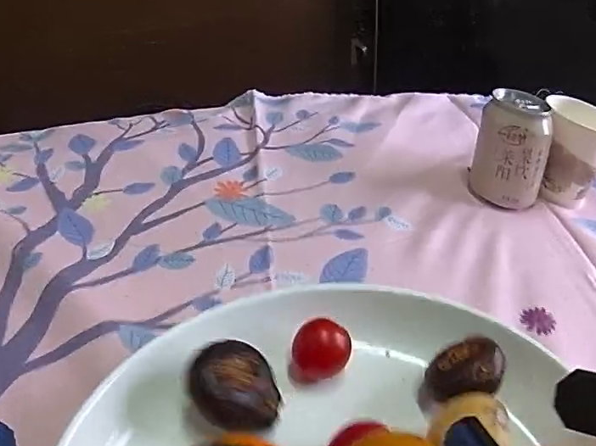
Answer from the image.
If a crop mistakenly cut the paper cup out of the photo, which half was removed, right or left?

right

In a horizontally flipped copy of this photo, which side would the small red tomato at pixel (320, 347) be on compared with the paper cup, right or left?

right

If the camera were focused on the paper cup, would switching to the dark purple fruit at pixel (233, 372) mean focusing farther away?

no

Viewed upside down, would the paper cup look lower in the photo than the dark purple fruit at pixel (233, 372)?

yes

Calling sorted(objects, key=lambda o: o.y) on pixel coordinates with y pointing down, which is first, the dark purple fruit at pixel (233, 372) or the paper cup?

the paper cup

